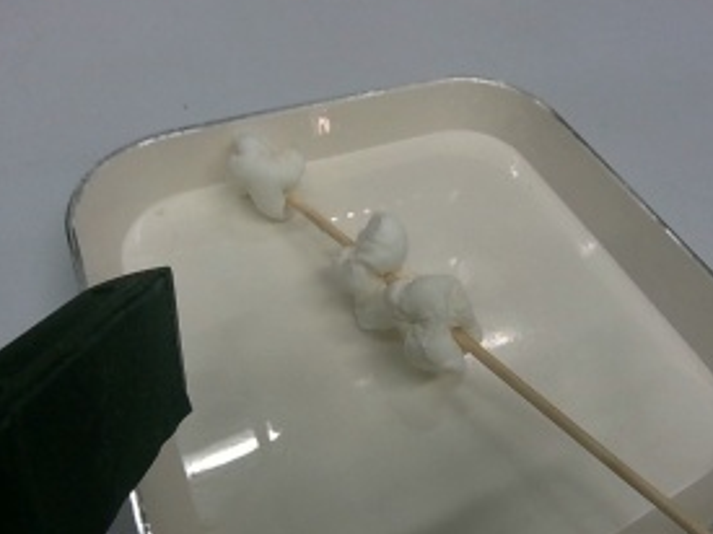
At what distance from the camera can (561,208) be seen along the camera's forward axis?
18.3 cm

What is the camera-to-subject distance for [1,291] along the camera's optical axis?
0.500 feet

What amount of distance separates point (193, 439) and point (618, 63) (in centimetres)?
23.5

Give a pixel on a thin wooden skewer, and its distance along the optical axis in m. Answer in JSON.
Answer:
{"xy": [527, 390], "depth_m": 0.133}

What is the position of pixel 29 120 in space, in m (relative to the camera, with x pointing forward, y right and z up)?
(0.193, -0.106, 0.048)

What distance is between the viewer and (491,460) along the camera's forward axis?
0.429ft

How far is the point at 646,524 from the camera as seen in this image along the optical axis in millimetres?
122

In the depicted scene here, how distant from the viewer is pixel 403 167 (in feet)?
0.622

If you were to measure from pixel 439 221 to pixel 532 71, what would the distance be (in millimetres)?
105

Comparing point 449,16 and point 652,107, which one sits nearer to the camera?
point 652,107

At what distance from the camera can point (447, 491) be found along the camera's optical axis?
12.6 cm

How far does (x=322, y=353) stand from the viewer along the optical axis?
0.476 feet

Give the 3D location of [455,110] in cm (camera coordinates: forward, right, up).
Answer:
(19.8, 3.5, 5.6)

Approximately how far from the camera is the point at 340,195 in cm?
17.9

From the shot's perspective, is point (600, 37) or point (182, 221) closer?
point (182, 221)

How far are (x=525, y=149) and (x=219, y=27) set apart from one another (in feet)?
0.442

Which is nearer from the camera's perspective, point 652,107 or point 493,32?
point 652,107

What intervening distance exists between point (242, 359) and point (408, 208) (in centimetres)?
7.1
